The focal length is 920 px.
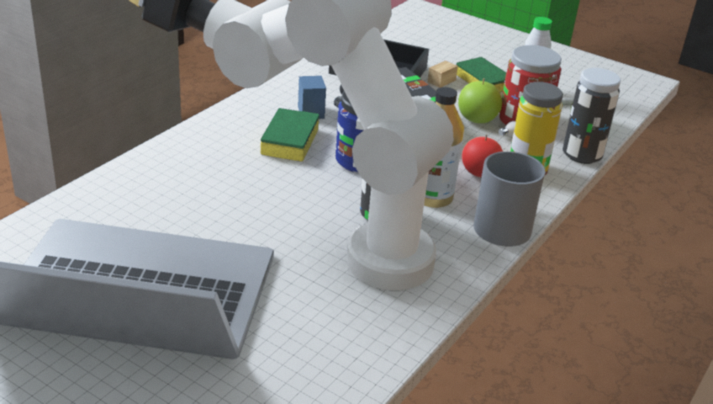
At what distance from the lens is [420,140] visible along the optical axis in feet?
3.549

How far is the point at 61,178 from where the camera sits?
8.224ft

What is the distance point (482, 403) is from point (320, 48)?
1.268 metres

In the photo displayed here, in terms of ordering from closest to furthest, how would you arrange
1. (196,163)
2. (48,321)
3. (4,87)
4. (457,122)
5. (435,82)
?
(48,321)
(457,122)
(196,163)
(435,82)
(4,87)

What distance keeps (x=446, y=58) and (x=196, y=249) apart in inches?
30.15

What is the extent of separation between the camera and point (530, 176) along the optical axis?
4.259ft

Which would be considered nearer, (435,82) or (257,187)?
(257,187)

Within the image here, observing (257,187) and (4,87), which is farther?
(4,87)

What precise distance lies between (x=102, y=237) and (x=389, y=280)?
0.387m

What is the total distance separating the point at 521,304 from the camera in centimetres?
240.9

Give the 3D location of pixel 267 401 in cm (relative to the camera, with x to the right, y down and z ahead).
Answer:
(-9.8, 22.1, 101.7)

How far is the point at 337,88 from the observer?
5.392 feet

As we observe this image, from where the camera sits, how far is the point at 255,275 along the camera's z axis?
3.860ft

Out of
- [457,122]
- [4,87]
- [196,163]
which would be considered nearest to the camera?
[457,122]

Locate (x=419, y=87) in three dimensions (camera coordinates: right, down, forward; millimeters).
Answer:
(103, -189, 1510)

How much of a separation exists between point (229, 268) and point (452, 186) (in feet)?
1.188

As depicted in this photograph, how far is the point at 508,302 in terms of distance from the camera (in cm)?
241.1

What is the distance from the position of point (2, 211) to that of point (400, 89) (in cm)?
183.6

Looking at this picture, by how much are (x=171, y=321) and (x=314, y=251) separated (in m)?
0.312

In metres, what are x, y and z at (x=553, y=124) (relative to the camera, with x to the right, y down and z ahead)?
(0.297, -0.117, 1.380)

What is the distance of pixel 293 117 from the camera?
1.486 metres

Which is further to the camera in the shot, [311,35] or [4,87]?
[4,87]

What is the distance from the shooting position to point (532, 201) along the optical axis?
49.36 inches
